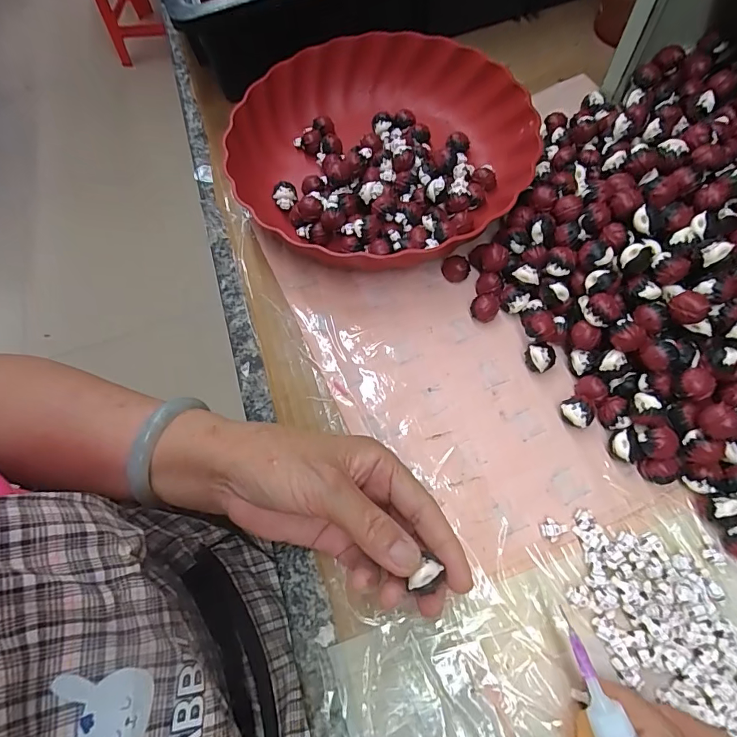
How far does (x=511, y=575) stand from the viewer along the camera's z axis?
0.264m

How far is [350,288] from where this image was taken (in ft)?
1.172

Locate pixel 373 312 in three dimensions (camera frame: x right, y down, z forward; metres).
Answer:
(0.004, -0.043, 0.345)

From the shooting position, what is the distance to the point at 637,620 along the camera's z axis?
0.245m

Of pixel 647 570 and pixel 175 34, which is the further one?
pixel 175 34

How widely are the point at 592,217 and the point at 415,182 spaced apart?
0.143m

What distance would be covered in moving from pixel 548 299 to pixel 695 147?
14.5 cm

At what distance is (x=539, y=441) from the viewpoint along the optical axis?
0.296 meters

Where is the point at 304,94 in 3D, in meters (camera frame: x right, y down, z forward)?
(-0.060, -0.256, 0.415)

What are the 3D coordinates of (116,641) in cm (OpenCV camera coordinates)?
(-10.2, 11.1, 18.4)

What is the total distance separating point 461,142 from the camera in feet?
1.293

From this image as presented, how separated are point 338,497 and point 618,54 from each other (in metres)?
0.433

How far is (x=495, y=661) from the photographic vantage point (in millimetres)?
248

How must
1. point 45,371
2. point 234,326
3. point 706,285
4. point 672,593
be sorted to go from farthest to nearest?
point 234,326 → point 45,371 → point 706,285 → point 672,593

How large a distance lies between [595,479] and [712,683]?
110mm

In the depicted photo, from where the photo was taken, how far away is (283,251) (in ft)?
1.225

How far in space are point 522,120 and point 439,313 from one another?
7.34 inches

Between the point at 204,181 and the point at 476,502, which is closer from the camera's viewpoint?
the point at 476,502

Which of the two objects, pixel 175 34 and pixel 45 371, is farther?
pixel 175 34

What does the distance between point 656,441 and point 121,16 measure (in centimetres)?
282.1

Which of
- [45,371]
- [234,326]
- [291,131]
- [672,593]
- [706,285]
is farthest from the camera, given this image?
[291,131]

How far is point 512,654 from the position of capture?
0.249 meters

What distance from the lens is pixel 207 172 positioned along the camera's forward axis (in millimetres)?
432
